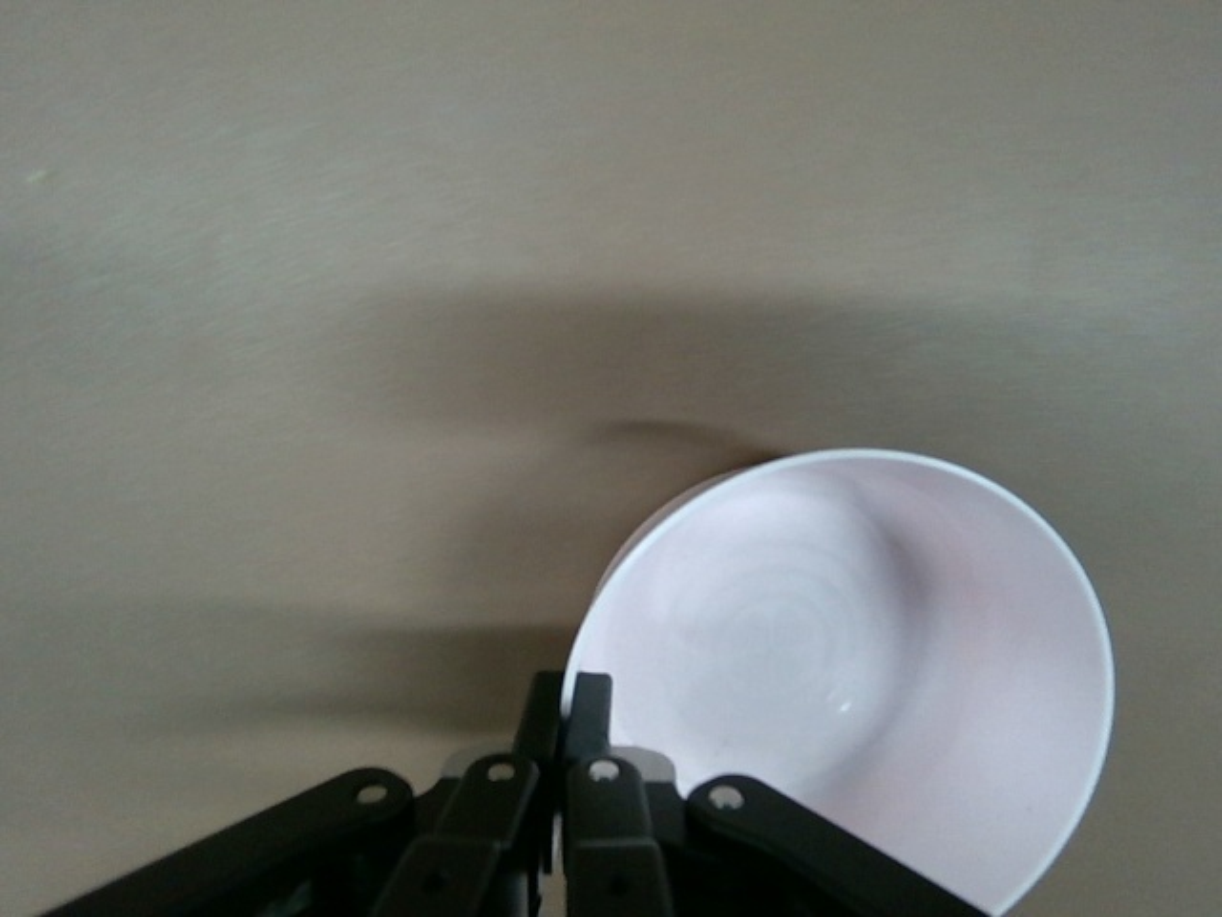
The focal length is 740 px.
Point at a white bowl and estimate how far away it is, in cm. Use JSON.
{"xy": [860, 629], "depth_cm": 18.0}
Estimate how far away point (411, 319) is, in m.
0.157
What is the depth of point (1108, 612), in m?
0.193
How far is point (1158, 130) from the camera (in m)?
0.168
